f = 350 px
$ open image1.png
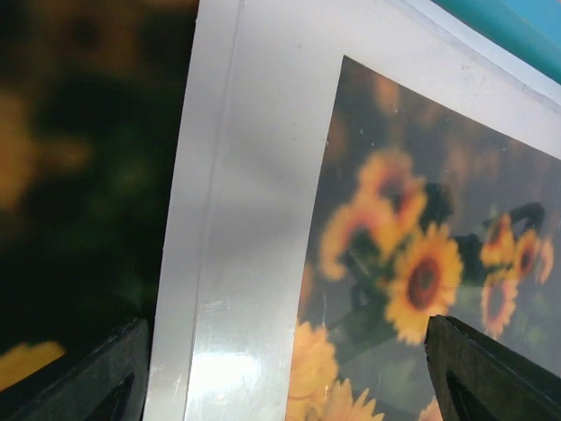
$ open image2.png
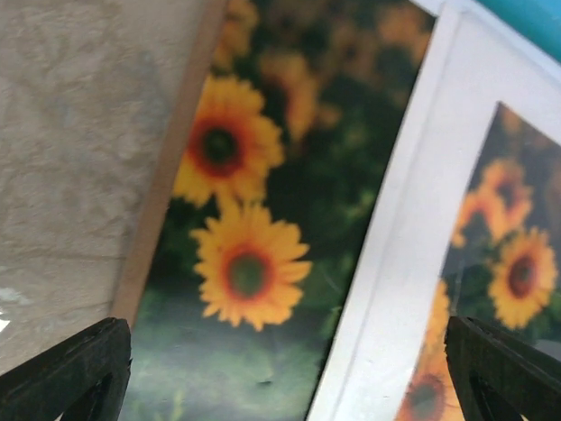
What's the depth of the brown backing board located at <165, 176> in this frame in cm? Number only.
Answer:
12.7
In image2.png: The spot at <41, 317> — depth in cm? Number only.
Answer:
11.6
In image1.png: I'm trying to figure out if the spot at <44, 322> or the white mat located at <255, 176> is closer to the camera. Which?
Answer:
spot at <44, 322>
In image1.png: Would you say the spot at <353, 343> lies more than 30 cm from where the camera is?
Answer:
No.
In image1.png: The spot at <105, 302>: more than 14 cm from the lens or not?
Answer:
No.
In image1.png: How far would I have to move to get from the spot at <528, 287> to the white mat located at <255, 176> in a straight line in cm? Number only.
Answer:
21.3
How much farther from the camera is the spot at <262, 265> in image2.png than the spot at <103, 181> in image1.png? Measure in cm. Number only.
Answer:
5.3
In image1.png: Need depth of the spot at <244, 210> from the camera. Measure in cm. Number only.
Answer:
11.0
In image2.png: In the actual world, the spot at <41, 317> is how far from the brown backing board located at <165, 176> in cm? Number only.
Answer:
6.2
